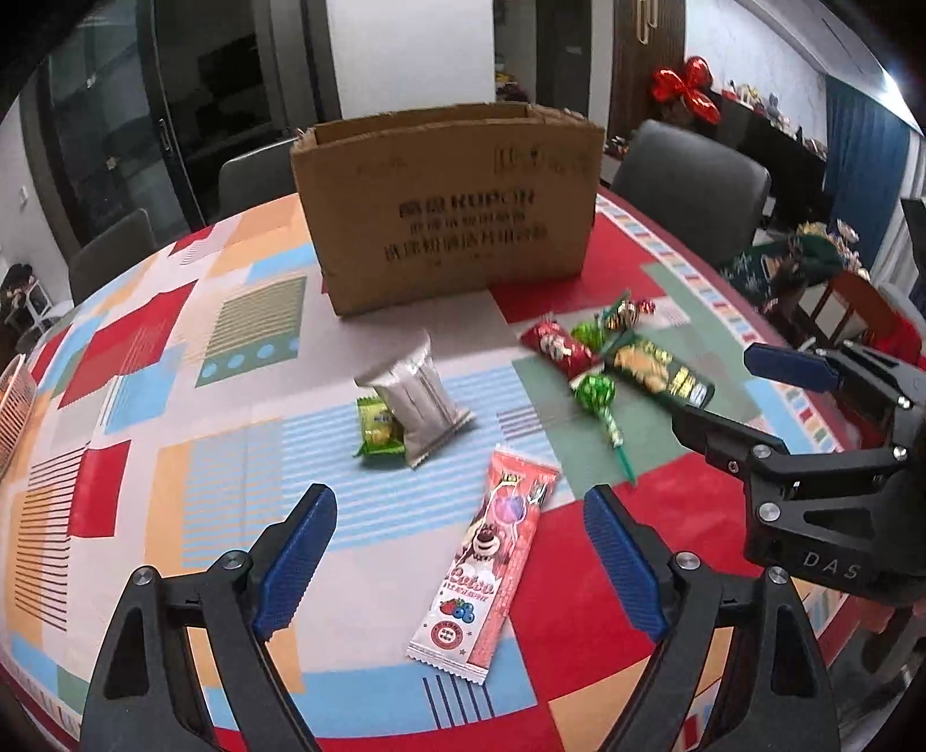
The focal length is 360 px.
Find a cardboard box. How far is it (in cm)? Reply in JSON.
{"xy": [446, 209], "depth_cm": 23.6}
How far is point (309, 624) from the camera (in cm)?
14.8
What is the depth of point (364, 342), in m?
0.28
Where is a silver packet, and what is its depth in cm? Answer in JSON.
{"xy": [420, 400], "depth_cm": 19.5}
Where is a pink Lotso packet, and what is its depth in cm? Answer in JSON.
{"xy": [489, 559], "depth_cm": 16.0}
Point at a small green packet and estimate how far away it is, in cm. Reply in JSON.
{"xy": [379, 426], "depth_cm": 20.7}
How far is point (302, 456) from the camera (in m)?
0.21
